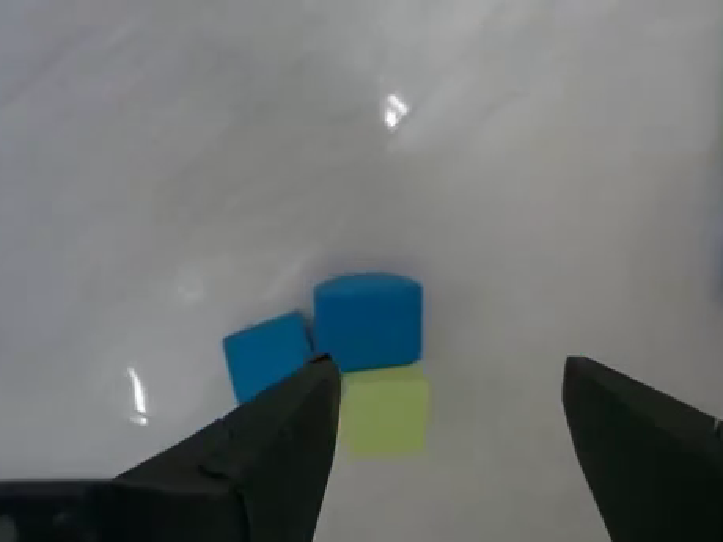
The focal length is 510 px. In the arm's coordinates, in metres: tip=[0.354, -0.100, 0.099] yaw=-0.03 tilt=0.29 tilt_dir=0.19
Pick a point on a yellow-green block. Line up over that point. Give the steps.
Yellow-green block: at (384, 412)
Spot straight below the gripper: (379, 286)
Error right in the picture ≈ -0.002 m
Error up in the picture ≈ -0.044 m
Picture right, in the arm's axes = (cos(yaw), sin(yaw)) = (cos(-0.03), sin(-0.03)) = (1.000, -0.030)
Picture up, in the arm's axes = (-sin(yaw), cos(yaw)) = (0.030, 1.000)
Move = error right · picture right + error up · picture up = -0.002 · (1.000, -0.030) + (-0.044) · (0.030, 1.000) = (-0.003, -0.044) m
Target = tip + move = (0.354, -0.100) + (-0.003, -0.044) = (0.351, -0.144) m
Length of the move = √((-0.003)² + (-0.044)²) = 0.044 m
Lined up before the move (within 0.02 m)? 0.044 ≥ 0.02, so no
